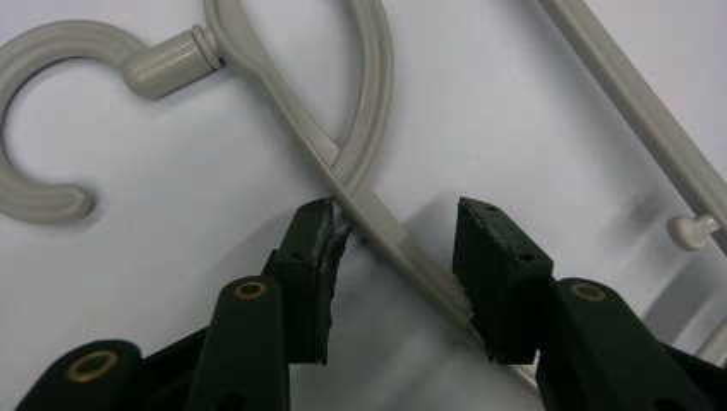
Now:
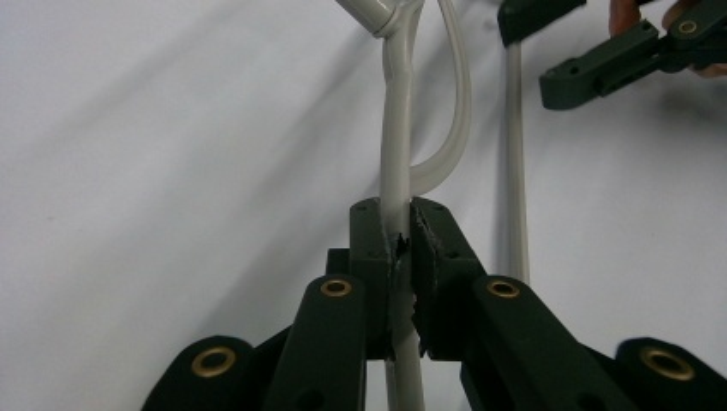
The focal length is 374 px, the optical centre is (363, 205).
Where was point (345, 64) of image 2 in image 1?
out of view
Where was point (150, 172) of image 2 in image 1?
[316, 19]
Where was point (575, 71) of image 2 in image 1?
moved
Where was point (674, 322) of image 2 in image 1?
out of view
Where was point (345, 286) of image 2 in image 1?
on the gripper
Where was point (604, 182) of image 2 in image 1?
out of view
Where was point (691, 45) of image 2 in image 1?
moved
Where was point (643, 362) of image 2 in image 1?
on the gripper
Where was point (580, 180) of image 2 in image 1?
out of view
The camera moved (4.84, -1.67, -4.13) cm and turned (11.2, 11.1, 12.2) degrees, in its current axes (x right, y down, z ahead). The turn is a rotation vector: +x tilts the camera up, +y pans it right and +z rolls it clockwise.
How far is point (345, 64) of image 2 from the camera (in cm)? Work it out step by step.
Match in image 1: out of view, so can't triangulate
Estimated depth ≈ 22.0 cm
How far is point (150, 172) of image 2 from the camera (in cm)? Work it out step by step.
Match in image 1: (316, 19)
Lens distortion: small
Corrected for the turn = (316, 19) rotated by (-11.2, -11.1, -12.2) degrees = (215, 117)
Disparity in x = 215 - 150 = 65 px
Pixels from centre = 215 - 363 = -148 px
Depth = (focal length × move right - pixels from centre × move ahead) / disparity = (374 × 4.84 - (-148) × (-4.13)) / 65 = (1810.16 - 611.24) / 65 = 1198.92 / 65 = 18.4 cm
